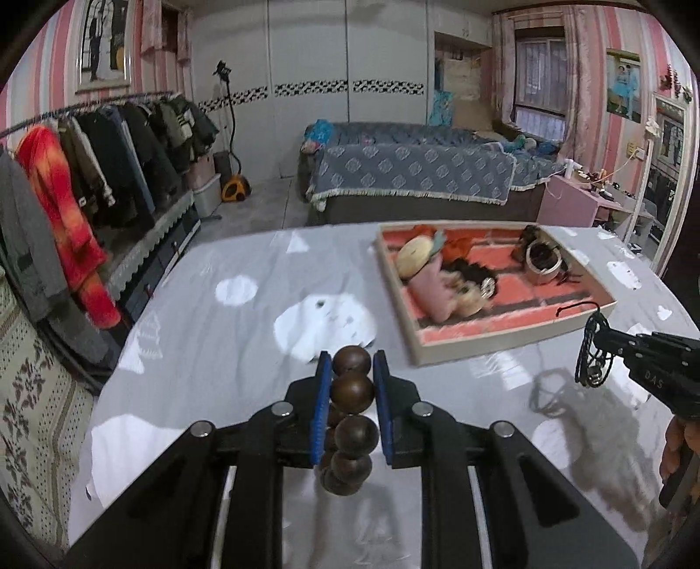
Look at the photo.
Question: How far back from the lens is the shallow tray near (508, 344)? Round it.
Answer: 0.25 m

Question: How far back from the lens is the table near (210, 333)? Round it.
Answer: 0.28 m

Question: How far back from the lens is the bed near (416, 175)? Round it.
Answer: 1.45 m

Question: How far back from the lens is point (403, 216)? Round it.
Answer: 1.62 m

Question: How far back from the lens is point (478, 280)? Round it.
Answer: 0.31 m

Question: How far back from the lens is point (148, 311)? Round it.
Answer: 0.29 m

